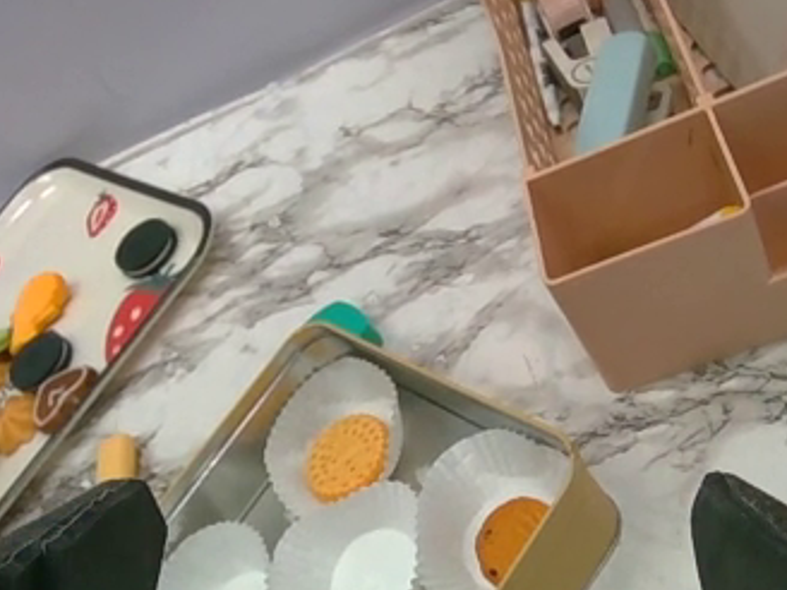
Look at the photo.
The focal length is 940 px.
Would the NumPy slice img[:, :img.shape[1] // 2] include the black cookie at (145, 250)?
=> yes
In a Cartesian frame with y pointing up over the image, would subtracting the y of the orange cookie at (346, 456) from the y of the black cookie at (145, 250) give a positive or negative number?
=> positive
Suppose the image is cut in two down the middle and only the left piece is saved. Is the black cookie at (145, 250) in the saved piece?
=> yes
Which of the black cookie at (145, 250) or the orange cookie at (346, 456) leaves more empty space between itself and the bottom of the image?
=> the black cookie
